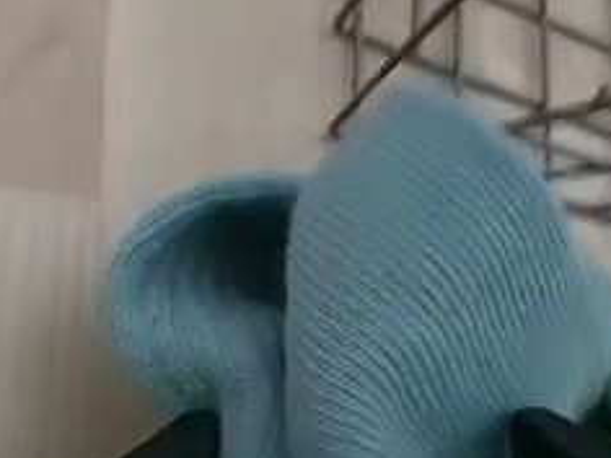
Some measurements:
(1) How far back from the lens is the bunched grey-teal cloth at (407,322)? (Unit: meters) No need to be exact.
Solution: It's 0.09 m away.
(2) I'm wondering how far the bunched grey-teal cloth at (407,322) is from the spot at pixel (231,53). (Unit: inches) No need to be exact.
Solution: About 4 in apart.
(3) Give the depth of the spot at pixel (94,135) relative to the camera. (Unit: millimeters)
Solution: Looks like 153 mm.
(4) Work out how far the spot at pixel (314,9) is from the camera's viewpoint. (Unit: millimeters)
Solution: Approximately 187 mm.
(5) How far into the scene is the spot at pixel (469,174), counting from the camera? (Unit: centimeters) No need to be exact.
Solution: Its depth is about 10 cm.
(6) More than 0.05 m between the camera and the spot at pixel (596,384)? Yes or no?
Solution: Yes
